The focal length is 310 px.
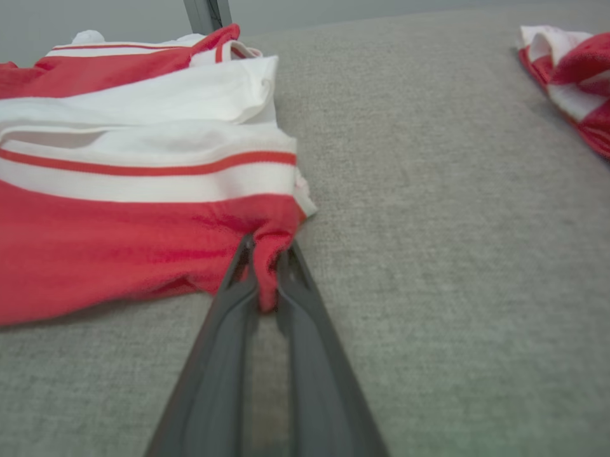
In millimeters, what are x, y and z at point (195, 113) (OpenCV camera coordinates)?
(-45, -48, 125)

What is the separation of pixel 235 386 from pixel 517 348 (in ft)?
0.224

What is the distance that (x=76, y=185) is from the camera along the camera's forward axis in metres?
0.102

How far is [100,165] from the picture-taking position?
0.343 ft

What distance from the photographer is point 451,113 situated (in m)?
0.143

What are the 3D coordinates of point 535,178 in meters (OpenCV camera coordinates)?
(0.080, -0.018, 0.116)

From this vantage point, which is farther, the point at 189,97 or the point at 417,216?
the point at 189,97

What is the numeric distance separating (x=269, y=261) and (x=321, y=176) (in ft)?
0.152

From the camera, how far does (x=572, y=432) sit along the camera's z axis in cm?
7.0

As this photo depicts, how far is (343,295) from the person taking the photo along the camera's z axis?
8.9cm

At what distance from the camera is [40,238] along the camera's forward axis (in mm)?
92

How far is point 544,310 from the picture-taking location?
0.282ft

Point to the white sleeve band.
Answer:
[139, 171]

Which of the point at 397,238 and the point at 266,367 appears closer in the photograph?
the point at 266,367

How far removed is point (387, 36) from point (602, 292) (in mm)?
194

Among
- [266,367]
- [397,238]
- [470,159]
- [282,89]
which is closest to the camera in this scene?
[266,367]

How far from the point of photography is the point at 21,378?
0.077 meters
